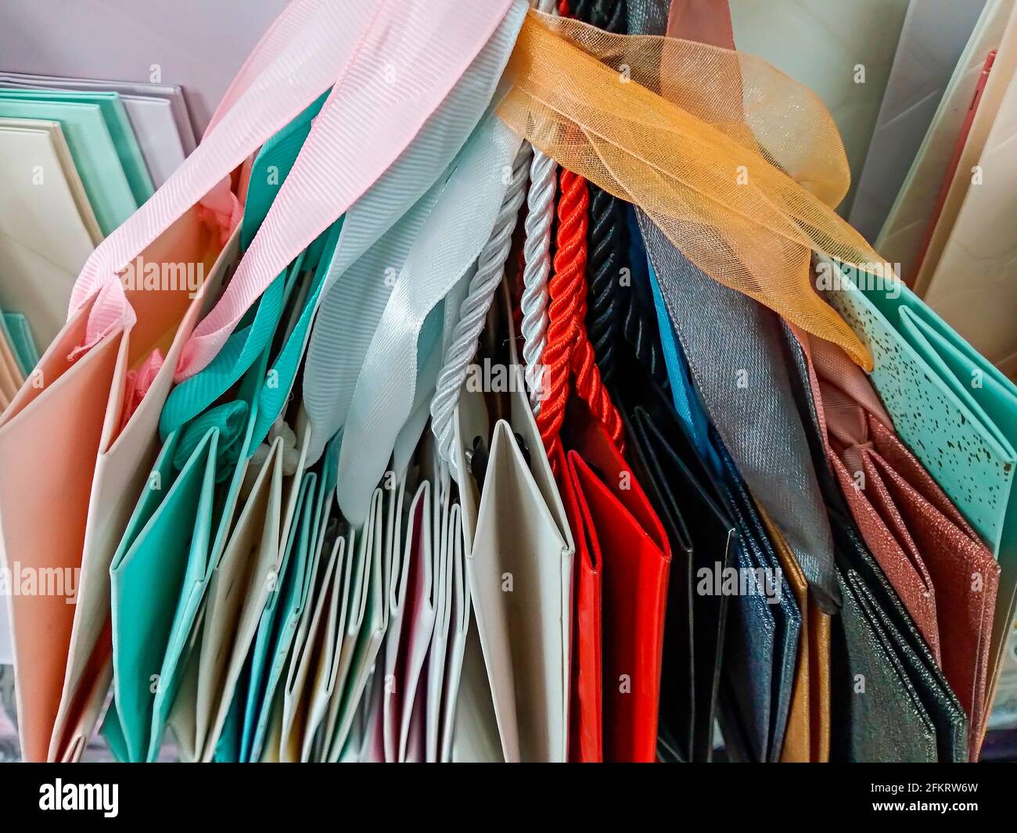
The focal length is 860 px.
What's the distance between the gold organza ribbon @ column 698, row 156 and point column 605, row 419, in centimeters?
10.0 centimeters
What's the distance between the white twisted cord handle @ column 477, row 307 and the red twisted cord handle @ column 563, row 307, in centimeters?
3.2 centimeters
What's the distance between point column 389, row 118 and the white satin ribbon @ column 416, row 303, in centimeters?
6.3 centimeters
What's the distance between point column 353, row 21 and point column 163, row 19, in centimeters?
13.9 centimeters
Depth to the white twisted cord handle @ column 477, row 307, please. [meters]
0.318 meters
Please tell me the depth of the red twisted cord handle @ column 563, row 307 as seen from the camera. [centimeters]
31.6 centimeters
